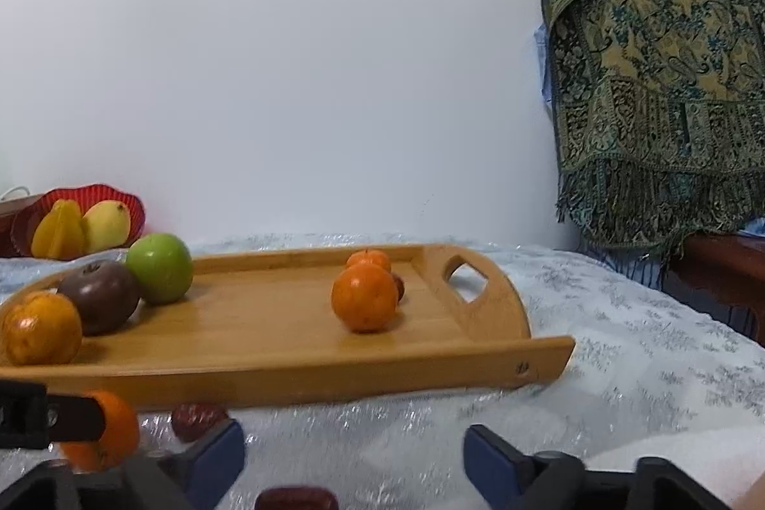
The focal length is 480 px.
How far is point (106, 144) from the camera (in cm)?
72.9
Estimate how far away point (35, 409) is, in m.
0.125
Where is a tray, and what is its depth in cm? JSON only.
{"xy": [256, 334], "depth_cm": 30.8}
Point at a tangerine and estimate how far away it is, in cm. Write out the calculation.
Pixel: (363, 299)
Edge pixels: (341, 272), (389, 321)
Size in the image = sqrt((389 - 341)^2 + (321 - 272)^2) = 69 px
Actual size ≈ 4.2 cm
Depth = focal length * actual size / size in the image = 480 * 4.2 / 69 = 29.2 cm
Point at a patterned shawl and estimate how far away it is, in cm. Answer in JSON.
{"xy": [666, 62], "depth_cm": 63.0}
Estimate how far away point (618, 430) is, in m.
0.208
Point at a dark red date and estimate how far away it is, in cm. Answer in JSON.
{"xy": [299, 508], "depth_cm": 16.3}
